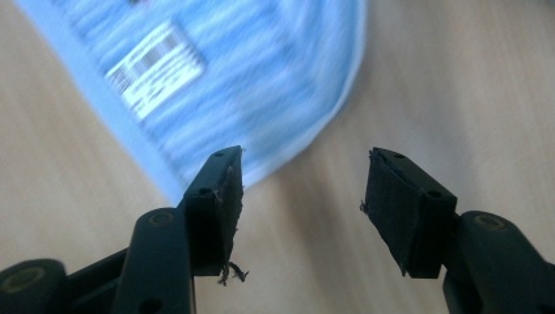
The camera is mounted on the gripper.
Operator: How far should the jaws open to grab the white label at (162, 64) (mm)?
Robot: 27 millimeters
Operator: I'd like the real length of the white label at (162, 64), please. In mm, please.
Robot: 42 millimeters
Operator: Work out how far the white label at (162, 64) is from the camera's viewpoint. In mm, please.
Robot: 136 millimeters
